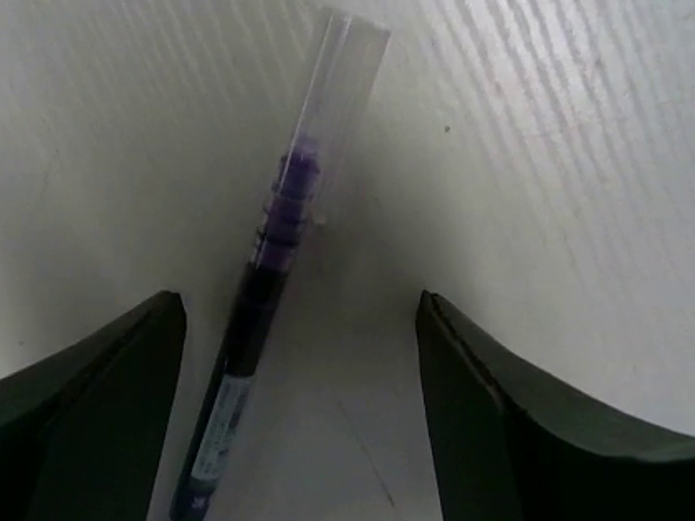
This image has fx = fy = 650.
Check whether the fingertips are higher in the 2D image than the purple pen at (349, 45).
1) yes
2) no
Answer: 2
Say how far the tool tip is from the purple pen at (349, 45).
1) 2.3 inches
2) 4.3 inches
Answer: 1
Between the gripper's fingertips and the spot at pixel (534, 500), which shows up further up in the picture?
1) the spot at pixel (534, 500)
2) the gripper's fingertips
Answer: 2
